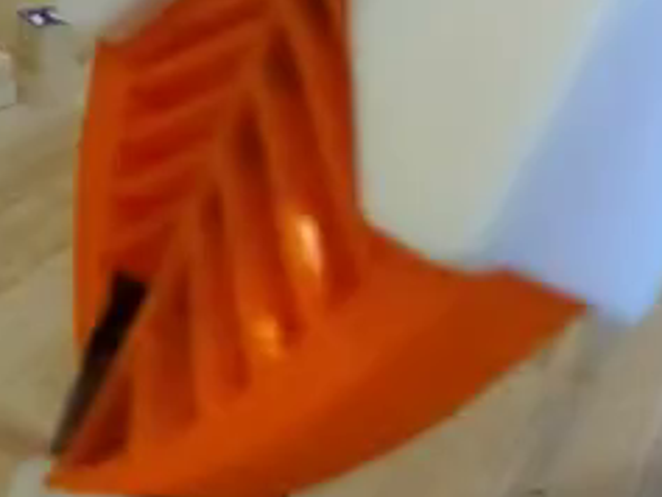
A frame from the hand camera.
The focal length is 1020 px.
1. Where along the depth axis is the surface at (632, 428), counting from the camera in inches? Number only.
17.3
2. Where along the depth axis is the surface at (543, 180), counting from the camera in inches? Number only.
3.6
3. Where along the depth axis is the surface at (344, 383), counting from the camera in inches? Number only.
4.2
4. Where along the depth axis is the surface at (546, 462), counting from the camera in inches? Number only.
16.3
5. Where along the depth axis is the surface at (110, 462), counting from the camera in inches? Number only.
4.9
6. Where along the depth axis is the surface at (596, 361), counting from the camera in inches? Number only.
18.8
7. How far into the scene is the surface at (367, 269), counting from the camera in inches? Number only.
4.1
8. How far would I have to move to get from the surface at (546, 462) to the surface at (543, 180) in a straight line in inches? Number only.
13.5
